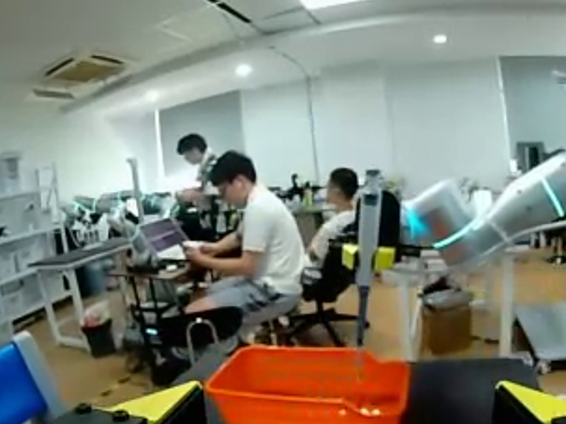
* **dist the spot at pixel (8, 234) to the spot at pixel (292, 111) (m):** 4.09
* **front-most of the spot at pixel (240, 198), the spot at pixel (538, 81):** spot at pixel (240, 198)
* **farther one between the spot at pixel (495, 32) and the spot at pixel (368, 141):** spot at pixel (368, 141)
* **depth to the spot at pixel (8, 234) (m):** 3.81
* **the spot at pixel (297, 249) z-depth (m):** 2.11
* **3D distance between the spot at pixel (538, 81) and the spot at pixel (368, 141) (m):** 2.55
